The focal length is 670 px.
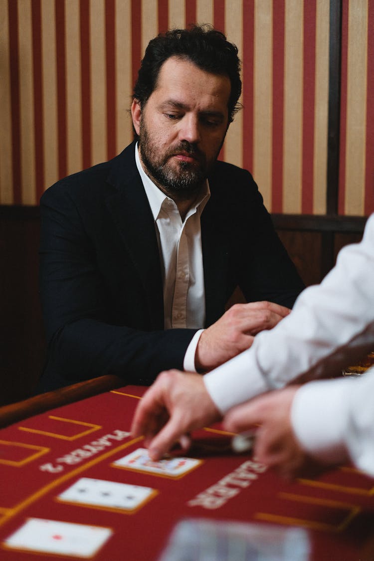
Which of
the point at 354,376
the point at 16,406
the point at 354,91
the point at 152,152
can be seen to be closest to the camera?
the point at 16,406

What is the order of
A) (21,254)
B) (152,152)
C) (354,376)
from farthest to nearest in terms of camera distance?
(21,254) > (152,152) > (354,376)

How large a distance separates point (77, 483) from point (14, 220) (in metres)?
3.34

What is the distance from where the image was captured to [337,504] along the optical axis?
37.5 inches

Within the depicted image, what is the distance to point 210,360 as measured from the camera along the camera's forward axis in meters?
1.63

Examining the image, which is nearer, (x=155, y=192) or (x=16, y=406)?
(x=16, y=406)

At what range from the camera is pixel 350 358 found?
1.20 meters

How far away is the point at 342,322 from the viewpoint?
117 centimetres

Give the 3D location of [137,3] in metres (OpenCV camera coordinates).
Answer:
(-0.28, -1.55, 3.77)

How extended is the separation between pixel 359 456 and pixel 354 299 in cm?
41

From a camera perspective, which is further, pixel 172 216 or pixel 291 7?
pixel 291 7

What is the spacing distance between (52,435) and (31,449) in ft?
0.23

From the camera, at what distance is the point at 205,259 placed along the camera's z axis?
2.27 metres

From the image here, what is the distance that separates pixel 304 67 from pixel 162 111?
1586 mm

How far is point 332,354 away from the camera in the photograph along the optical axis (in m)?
1.17

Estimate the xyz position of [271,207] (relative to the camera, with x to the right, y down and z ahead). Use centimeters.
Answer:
(46, -40, 367)

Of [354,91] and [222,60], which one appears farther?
[354,91]

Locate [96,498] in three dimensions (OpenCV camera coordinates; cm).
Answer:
(-13, 31, 96)

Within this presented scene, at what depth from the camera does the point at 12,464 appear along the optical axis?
1.08m

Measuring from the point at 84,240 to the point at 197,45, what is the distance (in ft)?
2.48

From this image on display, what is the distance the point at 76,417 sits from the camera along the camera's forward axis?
1.33 meters

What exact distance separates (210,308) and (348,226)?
4.78 feet

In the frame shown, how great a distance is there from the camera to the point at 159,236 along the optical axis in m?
2.19
